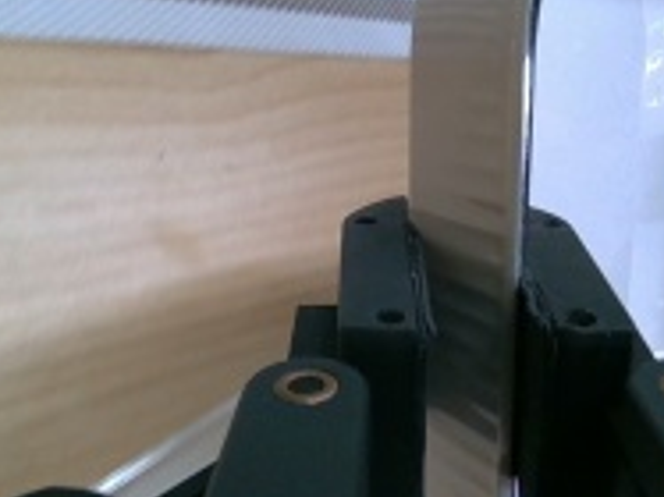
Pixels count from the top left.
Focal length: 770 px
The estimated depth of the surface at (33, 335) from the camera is 15.3 centimetres.
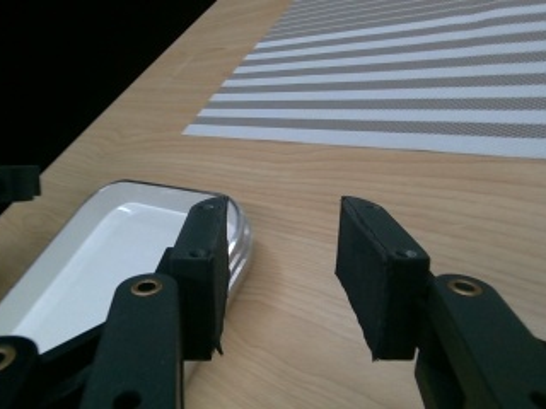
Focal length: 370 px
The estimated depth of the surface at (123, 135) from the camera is 39.4 centimetres.
